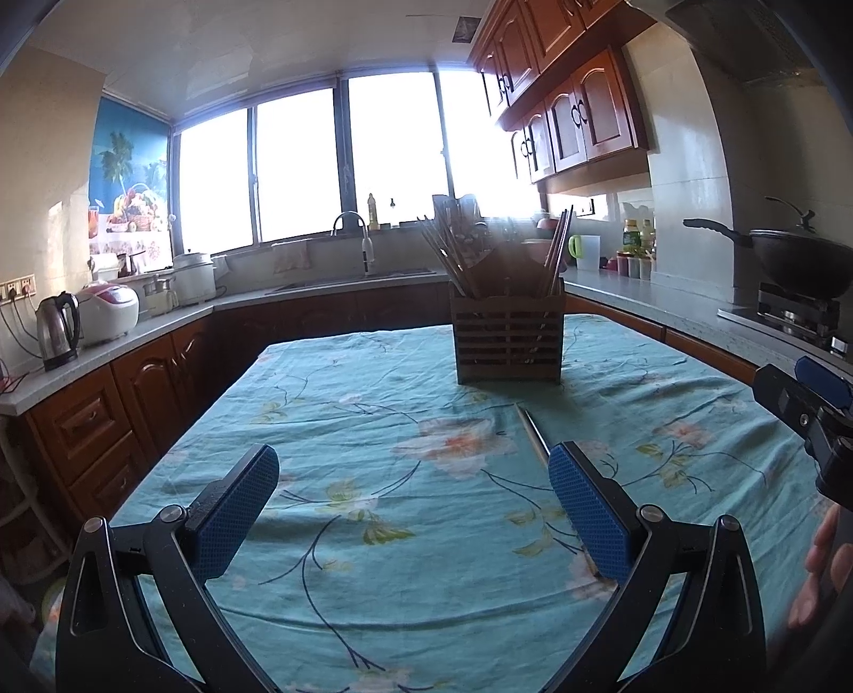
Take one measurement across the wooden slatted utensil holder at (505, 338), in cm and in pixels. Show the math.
Real size ≈ 14.0 cm
Opposite edges: (453, 336), (563, 330)
Apparent size = √((563 − 453)² + (336 − 330)²) = 110 px
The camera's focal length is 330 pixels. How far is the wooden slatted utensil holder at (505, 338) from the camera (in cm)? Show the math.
Depth = focal length × real size / apparent size = 330 × 14.0 / 110 = 42.0 cm
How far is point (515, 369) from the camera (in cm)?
41.0
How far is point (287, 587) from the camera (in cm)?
15.3
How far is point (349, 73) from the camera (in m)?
1.611
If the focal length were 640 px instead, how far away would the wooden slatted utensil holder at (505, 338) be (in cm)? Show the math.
Depth = focal length × real size / apparent size = 640 × 14.0 / 110 = 81.5 cm
